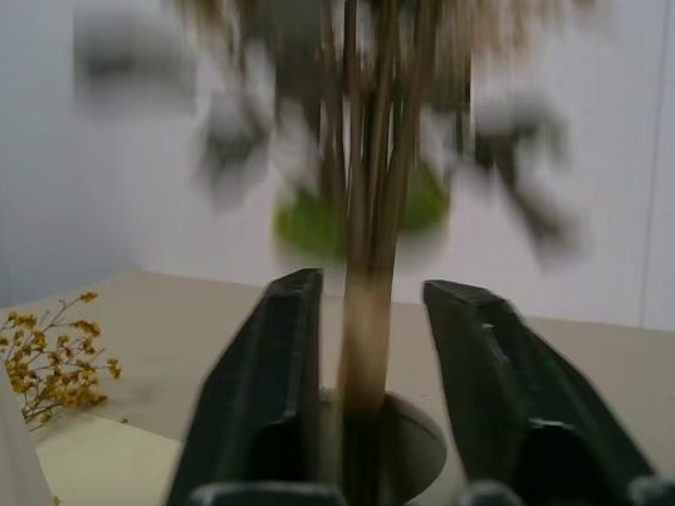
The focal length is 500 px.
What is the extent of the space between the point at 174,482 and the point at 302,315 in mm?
28

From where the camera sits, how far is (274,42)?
10.8cm

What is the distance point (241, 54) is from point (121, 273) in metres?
0.83

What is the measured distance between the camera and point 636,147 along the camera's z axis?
1.726ft

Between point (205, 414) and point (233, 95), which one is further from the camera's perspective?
point (233, 95)

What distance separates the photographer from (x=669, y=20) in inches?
19.18

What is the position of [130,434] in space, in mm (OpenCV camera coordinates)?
(-158, 139, 378)

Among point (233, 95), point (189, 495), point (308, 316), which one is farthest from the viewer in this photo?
point (233, 95)

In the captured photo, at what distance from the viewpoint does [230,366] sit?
0.218 feet

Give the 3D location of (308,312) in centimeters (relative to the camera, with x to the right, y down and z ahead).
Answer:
(-0.4, 0.9, 7.5)

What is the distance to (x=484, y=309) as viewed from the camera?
78 millimetres

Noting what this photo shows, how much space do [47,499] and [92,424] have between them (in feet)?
0.61

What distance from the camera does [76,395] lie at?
1.302 feet

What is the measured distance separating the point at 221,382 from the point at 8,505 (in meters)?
0.20

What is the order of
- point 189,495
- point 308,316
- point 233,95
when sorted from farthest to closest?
point 233,95 > point 308,316 > point 189,495

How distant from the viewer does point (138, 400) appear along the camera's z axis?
0.43 meters

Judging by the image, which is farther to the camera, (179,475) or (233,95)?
(233,95)

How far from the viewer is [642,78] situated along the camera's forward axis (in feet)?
1.66

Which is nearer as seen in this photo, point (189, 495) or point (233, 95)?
point (189, 495)

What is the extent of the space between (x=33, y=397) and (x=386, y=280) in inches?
15.14

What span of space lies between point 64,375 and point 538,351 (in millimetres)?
425

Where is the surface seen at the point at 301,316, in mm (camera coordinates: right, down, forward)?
(-5, 9, 74)

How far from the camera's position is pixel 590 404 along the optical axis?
64mm
